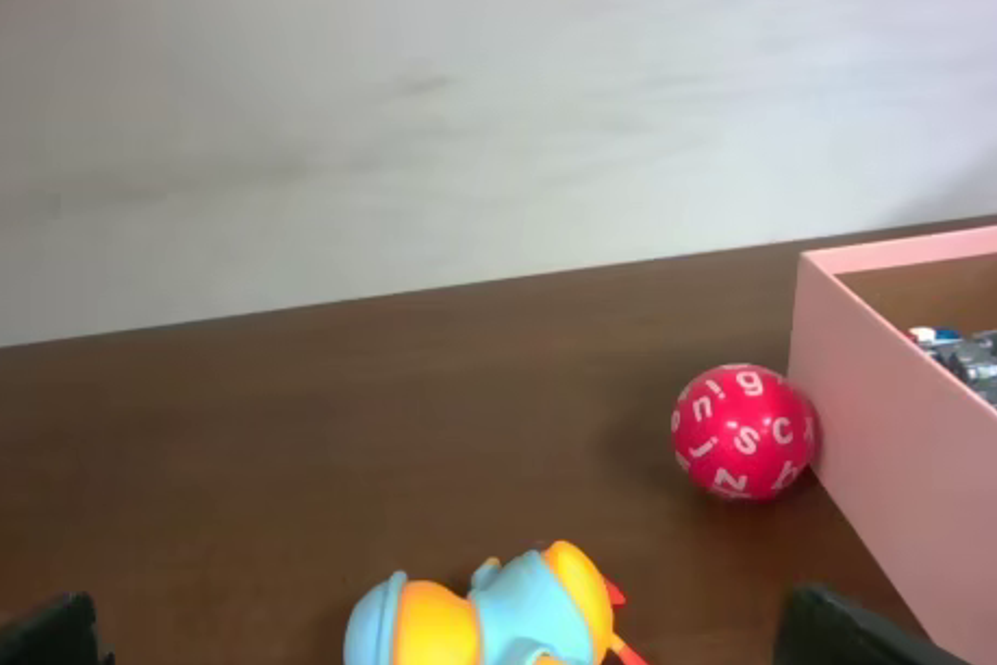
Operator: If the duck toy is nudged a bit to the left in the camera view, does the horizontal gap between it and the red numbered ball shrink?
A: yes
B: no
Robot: B: no
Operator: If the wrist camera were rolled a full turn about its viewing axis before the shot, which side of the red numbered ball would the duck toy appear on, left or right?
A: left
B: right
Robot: A: left
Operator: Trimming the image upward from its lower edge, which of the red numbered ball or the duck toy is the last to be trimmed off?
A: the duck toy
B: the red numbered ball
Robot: B: the red numbered ball
